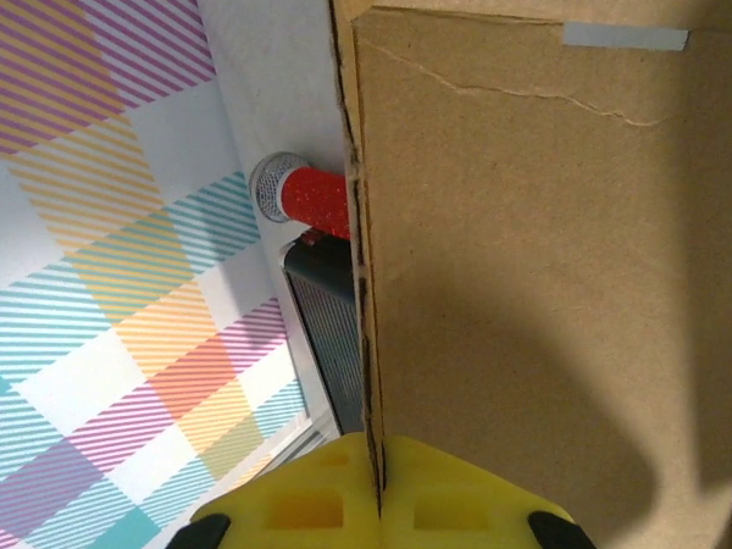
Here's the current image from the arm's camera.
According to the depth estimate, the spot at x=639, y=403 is 162 millimeters from the camera.
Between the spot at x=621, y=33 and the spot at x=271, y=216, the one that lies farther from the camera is the spot at x=271, y=216.
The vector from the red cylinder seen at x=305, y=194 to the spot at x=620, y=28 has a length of 219 millimeters.
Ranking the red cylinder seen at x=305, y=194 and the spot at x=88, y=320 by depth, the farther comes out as the spot at x=88, y=320.
